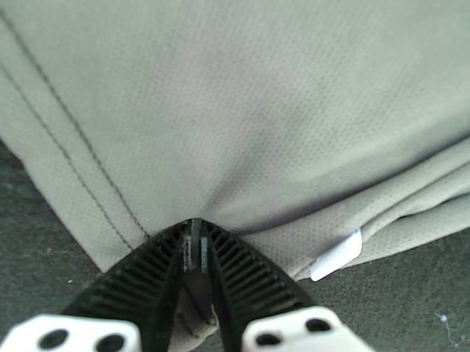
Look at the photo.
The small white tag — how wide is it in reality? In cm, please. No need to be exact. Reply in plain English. The small white tag has a width of 1 cm.
